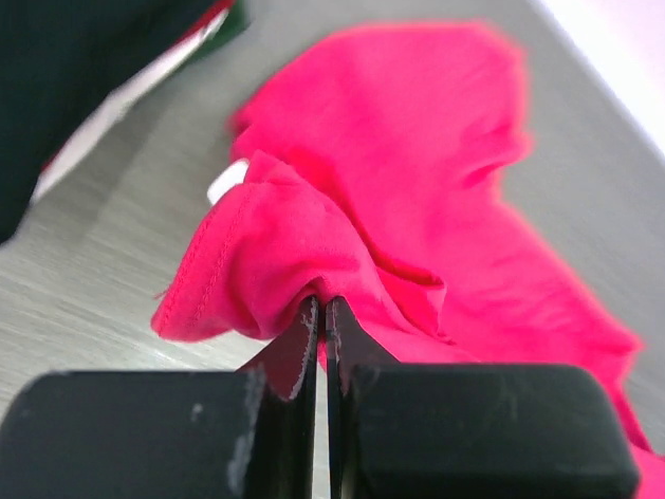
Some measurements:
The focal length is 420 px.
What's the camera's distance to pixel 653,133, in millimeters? 531
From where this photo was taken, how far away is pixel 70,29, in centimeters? 18.2
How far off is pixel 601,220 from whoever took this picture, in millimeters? 497
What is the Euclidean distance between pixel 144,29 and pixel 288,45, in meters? 0.145
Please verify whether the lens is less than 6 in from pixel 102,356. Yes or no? No
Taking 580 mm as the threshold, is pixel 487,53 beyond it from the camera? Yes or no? No
